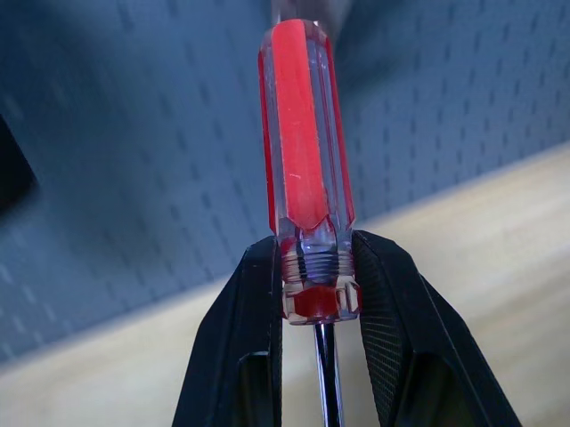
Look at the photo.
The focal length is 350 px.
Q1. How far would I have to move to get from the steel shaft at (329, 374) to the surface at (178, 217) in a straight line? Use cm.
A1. 16.8

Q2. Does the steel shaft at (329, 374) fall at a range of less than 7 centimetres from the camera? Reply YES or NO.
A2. NO

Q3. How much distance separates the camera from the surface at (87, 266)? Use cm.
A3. 23.5

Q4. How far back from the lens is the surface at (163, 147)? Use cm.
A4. 20.5

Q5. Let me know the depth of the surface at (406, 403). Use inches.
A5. 2.5

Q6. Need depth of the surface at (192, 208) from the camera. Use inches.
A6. 9.2

